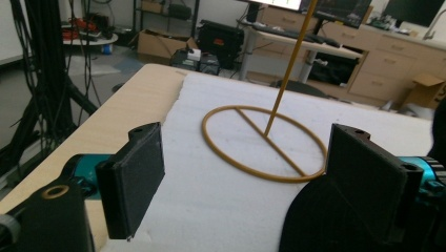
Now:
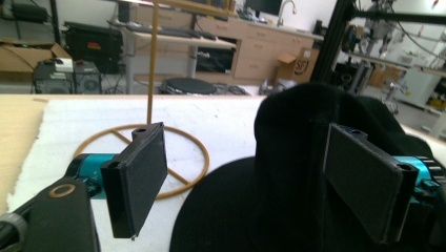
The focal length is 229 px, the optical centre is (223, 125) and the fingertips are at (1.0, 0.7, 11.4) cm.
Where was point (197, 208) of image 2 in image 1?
[314, 203]
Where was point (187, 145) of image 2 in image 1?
[305, 139]
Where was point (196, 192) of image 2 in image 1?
[313, 187]
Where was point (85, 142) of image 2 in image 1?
[212, 111]
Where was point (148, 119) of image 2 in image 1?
[276, 105]
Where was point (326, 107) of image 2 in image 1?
out of view
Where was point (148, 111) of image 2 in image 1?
[278, 99]
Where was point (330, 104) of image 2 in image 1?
out of view
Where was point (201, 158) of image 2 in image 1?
[320, 155]
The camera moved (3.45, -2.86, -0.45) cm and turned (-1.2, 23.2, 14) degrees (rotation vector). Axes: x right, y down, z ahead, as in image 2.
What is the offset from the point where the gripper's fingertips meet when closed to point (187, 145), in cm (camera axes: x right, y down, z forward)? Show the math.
In image 1: (305, 139)
Lens distortion: small
With the camera's turn undone = (305, 139) rotated by (1.2, -23.2, -14) degrees = (210, 125)
Parallax in x = 210 - 187 = 23 px
Pixels from centre = 210 - 223 = -13 px
Depth = (focal length · move right - pixels from centre · move ahead) / parallax = (229 · 3.45 - (-13) · (-0.45)) / 23 = (790.05 - 5.85) / 23 = 784.2 / 23 = 34.1 cm
Right of the camera = (x - centre x) · depth / focal length = (187 - 223) · 34.1 / 229 = -5.4 cm
Down from the camera = (y - centre y) · depth / focal length = (145 - 125) · 34.1 / 229 = 3.0 cm
From the fingertips = (right, down, depth) - fingertips = (-5.4, 3.0, 34.1) - (1.0, 0.7, 11.4) = (-6.4, 2.3, 22.7) cm
Between the fingers? no
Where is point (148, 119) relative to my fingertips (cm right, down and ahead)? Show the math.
In image 1: (276, 105)
Lens distortion: small
With the camera's turn undone = (276, 105) rotated by (1.2, -23.2, -14) degrees = (176, 99)
Parallax in x = 176 - 148 = 28 px
Pixels from centre = 176 - 223 = -47 px
Depth = (focal length · move right - pixels from centre · move ahead) / parallax = (229 · 3.45 - (-47) · (-0.45)) / 28 = (790.05 - 21.15) / 28 = 768.9 / 28 = 27.5 cm
Right of the camera = (x - centre x) · depth / focal length = (148 - 223) · 27.5 / 229 = -9.0 cm
Down from the camera = (y - centre y) · depth / focal length = (119 - 125) · 27.5 / 229 = -0.7 cm
From the fingertips = (right, down, depth) - fingertips = (-9.0, -0.7, 27.5) - (1.0, 0.7, 11.4) = (-10.0, -1.4, 16.1) cm
Between the fingers? no
